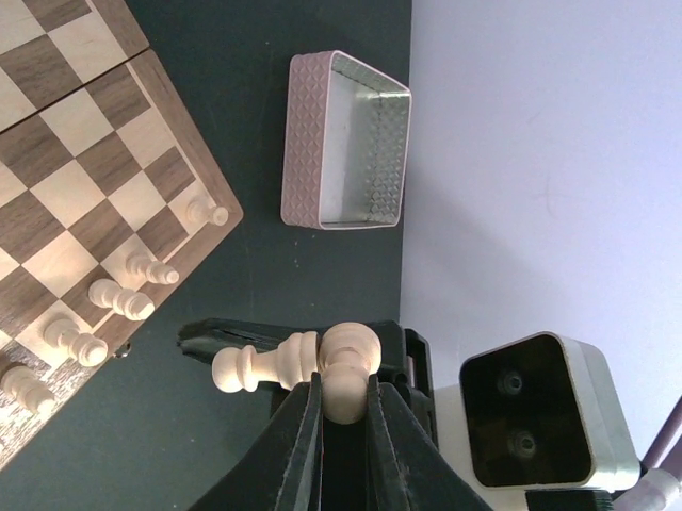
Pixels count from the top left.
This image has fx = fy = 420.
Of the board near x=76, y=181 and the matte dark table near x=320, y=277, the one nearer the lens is the board.
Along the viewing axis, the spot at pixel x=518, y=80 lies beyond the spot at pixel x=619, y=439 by 18.3 inches.
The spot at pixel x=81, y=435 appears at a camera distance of 11.8 inches.
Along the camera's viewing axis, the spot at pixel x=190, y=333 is 4.8 inches out.
